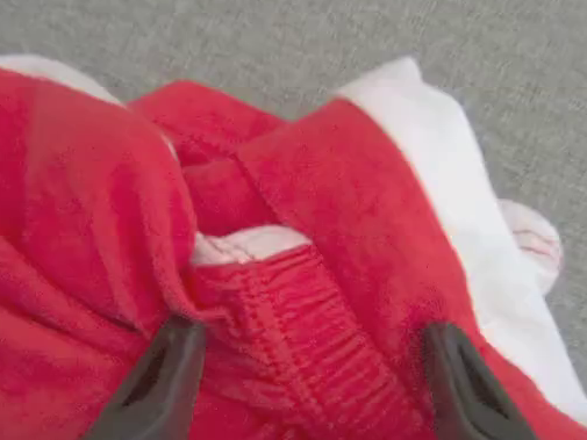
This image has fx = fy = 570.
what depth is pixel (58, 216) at 10.7 centimeters
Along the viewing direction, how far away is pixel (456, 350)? 9.8 centimeters
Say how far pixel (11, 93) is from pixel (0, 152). 1.3 centimeters
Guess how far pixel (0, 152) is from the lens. 11.7 centimeters
